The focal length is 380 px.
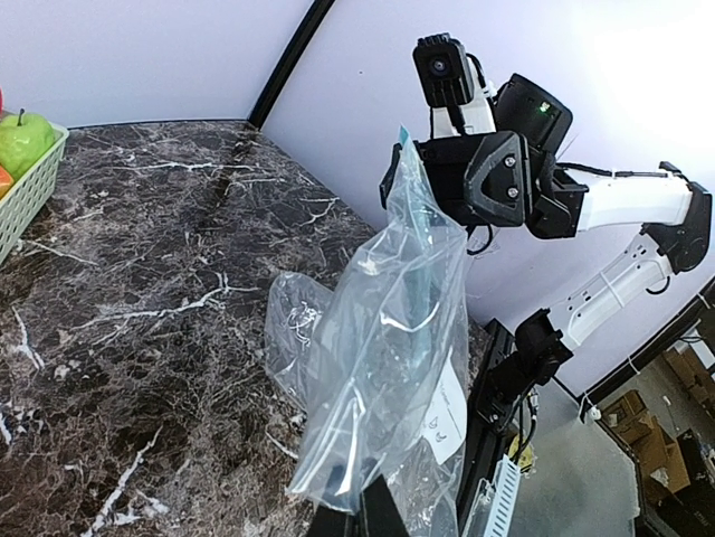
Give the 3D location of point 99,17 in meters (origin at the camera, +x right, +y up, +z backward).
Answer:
(-0.358, 0.364, -0.388)

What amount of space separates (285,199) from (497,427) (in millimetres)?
502

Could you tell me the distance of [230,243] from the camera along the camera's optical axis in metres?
0.49

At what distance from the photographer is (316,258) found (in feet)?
1.88

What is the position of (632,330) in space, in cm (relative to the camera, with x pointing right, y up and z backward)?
(58.5, -12.4, -63.1)

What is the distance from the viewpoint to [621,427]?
2416 millimetres

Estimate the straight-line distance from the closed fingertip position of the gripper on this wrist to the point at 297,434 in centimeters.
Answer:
27.7

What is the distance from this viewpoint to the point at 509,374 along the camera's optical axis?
53.9cm

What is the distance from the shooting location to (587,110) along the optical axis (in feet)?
1.85

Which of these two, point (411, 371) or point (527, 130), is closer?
point (411, 371)

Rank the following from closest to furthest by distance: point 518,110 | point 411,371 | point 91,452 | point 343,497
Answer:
point 343,497 → point 411,371 → point 91,452 → point 518,110

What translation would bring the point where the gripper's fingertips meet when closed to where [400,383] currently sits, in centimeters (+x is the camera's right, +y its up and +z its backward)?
(1.3, 2.1, -1.5)

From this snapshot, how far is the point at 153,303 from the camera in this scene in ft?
1.17

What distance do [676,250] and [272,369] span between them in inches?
20.47

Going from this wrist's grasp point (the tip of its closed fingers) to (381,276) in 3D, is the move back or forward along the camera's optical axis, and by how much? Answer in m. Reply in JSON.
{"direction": "forward", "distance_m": 0.038}

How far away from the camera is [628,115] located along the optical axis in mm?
528

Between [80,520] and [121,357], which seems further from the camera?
[121,357]

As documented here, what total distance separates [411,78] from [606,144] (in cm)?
40.0

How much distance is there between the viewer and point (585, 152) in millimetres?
590

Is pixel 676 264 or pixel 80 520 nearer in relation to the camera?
pixel 80 520

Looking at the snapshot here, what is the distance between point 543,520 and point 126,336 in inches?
22.29

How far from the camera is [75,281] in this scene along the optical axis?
0.32m

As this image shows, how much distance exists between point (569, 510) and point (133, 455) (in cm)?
59.7

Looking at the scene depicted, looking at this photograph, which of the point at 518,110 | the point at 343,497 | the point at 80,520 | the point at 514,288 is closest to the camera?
the point at 343,497

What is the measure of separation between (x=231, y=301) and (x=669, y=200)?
533mm

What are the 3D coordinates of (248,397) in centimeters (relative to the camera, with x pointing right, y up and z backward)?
(-9.5, -12.2, -34.6)

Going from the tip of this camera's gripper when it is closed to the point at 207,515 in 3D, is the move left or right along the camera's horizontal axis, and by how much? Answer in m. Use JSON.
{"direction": "left", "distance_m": 0.112}
